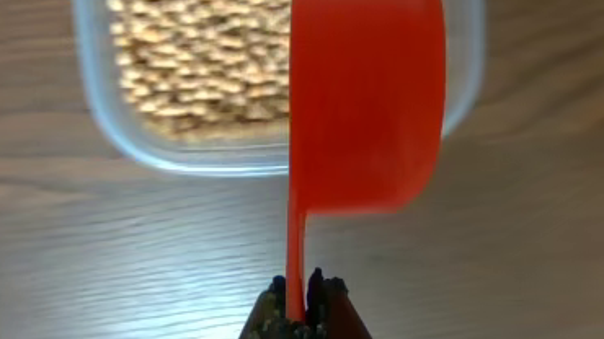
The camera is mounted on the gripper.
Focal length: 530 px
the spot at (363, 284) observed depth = 12 in
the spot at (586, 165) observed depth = 12 in
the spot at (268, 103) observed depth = 9 in
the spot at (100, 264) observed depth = 12 in
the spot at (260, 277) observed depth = 12 in
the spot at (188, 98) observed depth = 9 in
